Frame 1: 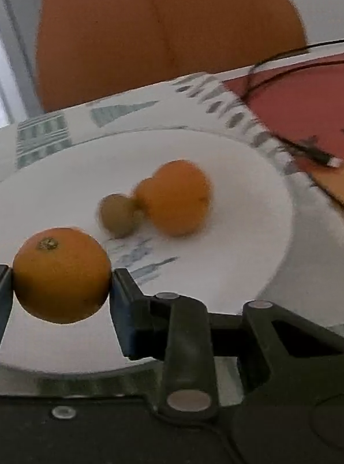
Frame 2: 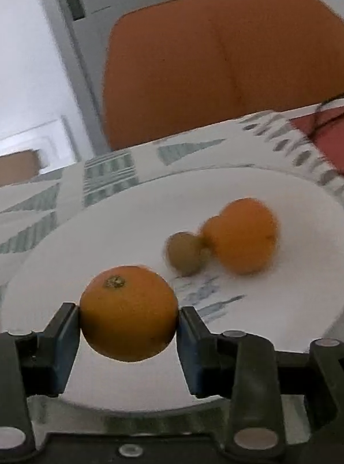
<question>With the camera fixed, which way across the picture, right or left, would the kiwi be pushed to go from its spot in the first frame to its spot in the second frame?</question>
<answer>right</answer>
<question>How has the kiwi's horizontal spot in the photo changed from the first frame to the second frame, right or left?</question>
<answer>right</answer>
